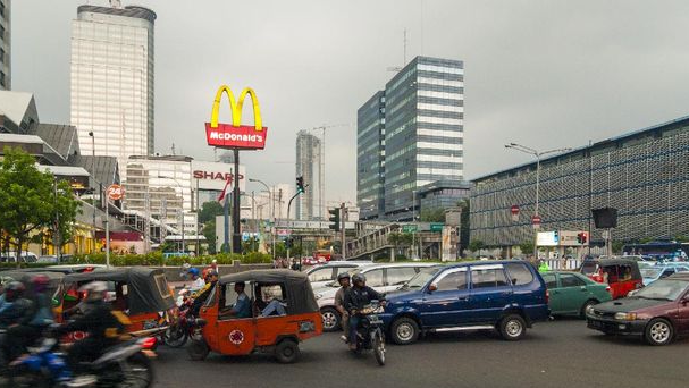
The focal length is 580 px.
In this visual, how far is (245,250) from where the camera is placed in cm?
7313

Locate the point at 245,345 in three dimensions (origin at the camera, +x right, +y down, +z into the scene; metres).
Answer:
(-1.83, 2.80, 10.70)

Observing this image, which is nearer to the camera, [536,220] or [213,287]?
[213,287]

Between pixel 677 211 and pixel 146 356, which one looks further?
pixel 677 211

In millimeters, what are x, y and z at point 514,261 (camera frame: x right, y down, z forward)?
(3952, 1567, 13518)

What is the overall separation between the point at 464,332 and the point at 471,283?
6.77 ft

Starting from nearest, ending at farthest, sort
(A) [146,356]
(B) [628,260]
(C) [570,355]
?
(A) [146,356] → (C) [570,355] → (B) [628,260]

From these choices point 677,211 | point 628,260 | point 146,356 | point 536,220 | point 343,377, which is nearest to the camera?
point 146,356

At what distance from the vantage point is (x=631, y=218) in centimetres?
7345

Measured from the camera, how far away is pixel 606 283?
62.6ft

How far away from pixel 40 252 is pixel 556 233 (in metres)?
50.2

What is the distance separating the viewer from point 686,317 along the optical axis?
12325mm

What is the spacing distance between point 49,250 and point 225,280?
60.0 meters

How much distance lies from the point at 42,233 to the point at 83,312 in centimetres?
3212

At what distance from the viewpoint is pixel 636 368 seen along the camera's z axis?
10.1 meters

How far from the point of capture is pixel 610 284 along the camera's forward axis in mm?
19014

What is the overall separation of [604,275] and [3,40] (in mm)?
84724

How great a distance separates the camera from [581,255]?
5079 centimetres

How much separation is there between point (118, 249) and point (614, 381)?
60.2 metres

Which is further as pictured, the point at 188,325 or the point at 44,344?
the point at 188,325

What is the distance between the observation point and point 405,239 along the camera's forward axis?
69913 mm

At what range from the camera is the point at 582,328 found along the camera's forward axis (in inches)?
589

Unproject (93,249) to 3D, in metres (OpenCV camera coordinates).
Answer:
(-28.99, 6.36, 66.50)
